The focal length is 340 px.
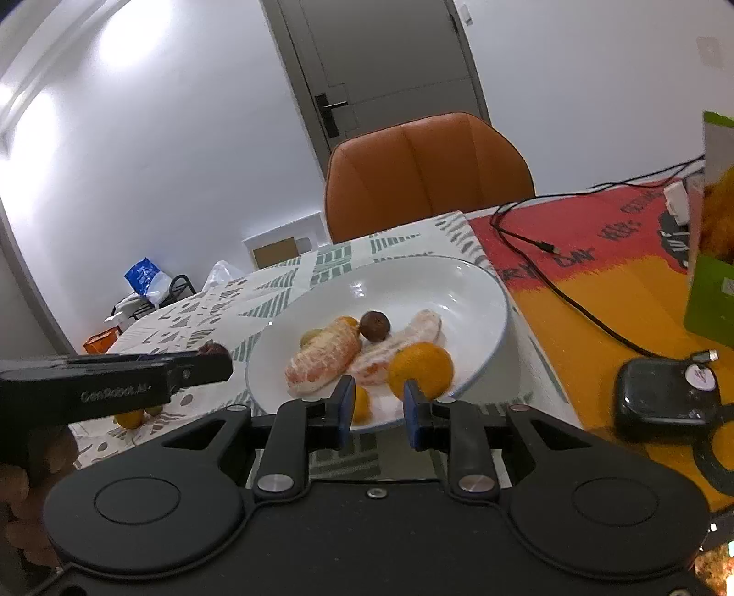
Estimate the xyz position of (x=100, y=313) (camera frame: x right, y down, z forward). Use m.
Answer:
(-2.101, 0.079, 1.976)

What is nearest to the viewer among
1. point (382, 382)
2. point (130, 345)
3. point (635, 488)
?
point (635, 488)

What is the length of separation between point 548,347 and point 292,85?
169.2 centimetres

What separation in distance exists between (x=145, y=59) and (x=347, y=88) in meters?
1.235

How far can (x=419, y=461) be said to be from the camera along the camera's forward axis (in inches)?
7.34

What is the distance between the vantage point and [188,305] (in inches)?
21.82

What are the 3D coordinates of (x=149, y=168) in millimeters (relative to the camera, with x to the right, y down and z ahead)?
(-1315, -777, 1546)

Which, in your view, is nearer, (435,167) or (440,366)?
(440,366)

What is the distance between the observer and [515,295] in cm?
30.5

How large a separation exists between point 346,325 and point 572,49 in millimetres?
980

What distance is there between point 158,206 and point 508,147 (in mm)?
1872

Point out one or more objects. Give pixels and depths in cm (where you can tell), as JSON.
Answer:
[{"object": "mandarin", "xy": [421, 369], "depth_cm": 19.7}, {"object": "black cable", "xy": [589, 314]}]

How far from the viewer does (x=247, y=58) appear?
51.53 inches

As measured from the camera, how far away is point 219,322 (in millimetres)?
414

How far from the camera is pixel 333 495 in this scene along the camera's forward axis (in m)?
0.054

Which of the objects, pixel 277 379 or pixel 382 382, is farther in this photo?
pixel 277 379

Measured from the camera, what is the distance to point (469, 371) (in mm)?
191

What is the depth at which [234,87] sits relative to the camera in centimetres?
138.1
